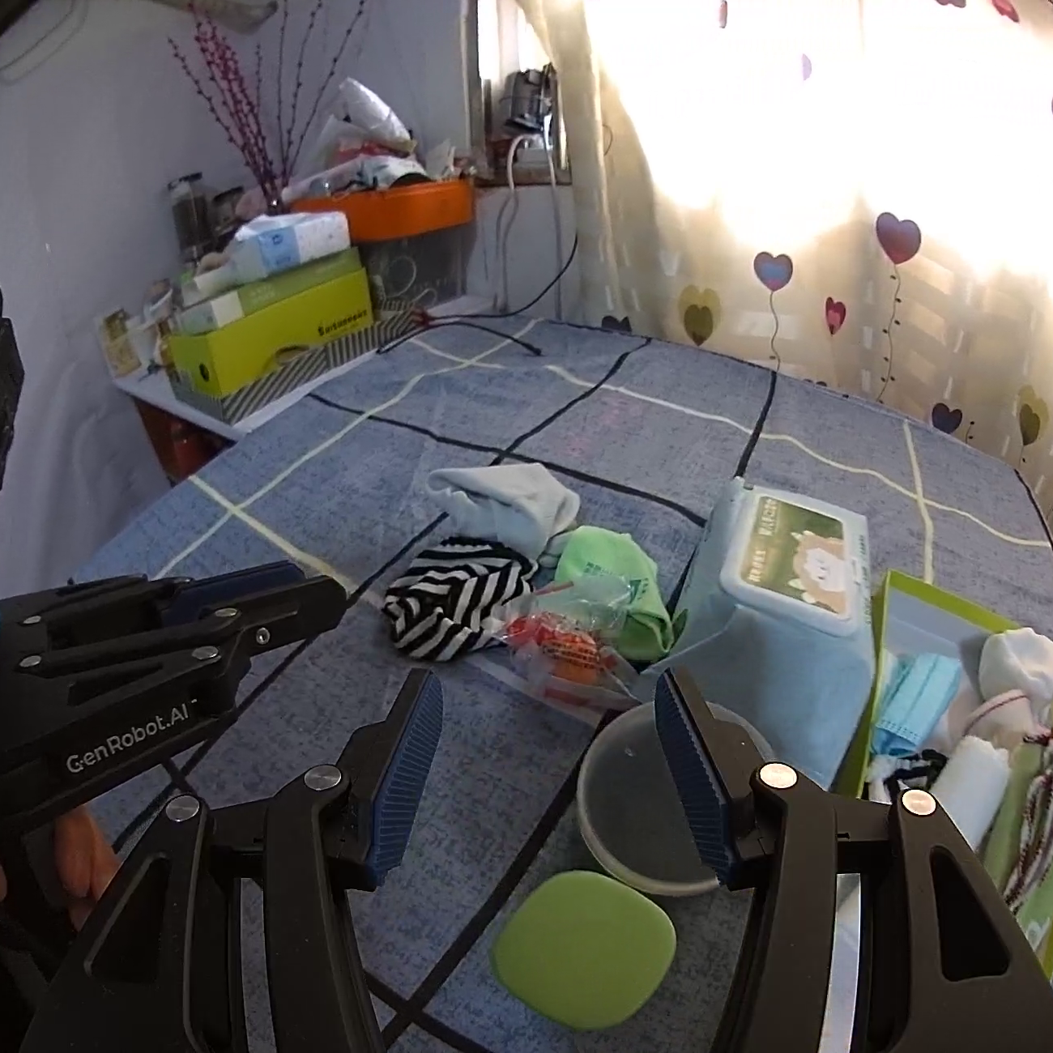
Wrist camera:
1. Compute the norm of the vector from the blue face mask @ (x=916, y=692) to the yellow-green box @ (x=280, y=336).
0.710 m
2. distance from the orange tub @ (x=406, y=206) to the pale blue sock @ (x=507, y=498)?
0.559 m
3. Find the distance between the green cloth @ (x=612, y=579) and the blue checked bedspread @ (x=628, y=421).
0.212 m
